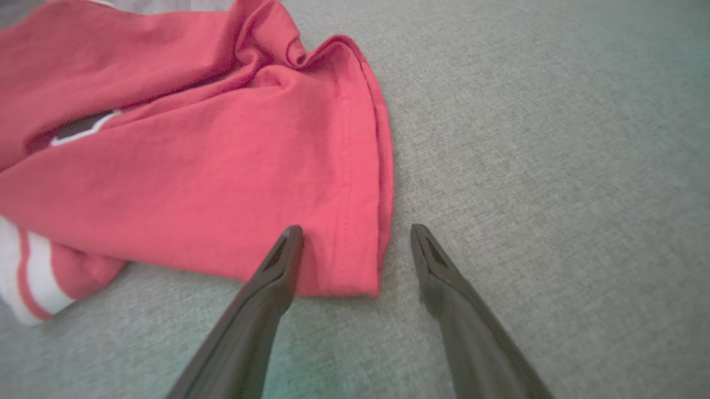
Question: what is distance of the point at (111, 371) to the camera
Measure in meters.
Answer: 0.091

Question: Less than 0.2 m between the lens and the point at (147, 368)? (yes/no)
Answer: Yes

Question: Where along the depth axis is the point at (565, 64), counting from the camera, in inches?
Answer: 5.8

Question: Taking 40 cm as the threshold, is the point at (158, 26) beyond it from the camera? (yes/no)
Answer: No

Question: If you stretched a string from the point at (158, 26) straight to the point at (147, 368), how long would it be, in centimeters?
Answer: 19.8

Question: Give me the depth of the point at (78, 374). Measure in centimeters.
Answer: 9.1

